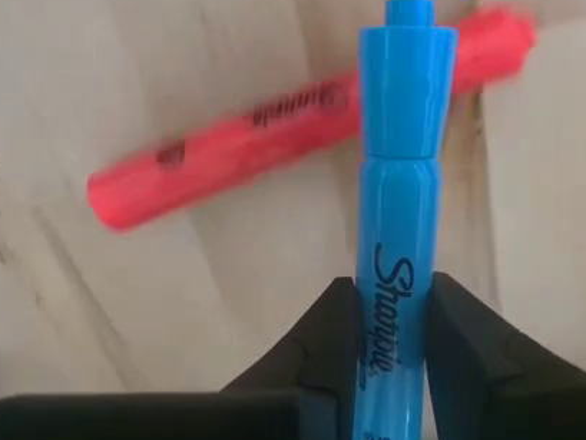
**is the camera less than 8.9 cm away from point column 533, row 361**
Yes

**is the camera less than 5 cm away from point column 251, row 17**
No

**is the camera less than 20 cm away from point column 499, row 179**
Yes

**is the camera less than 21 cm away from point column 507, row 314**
Yes

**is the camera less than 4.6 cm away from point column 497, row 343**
No

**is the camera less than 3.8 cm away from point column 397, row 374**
No

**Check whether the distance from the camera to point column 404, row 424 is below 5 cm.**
No

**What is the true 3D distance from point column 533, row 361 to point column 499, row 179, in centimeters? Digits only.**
8.3

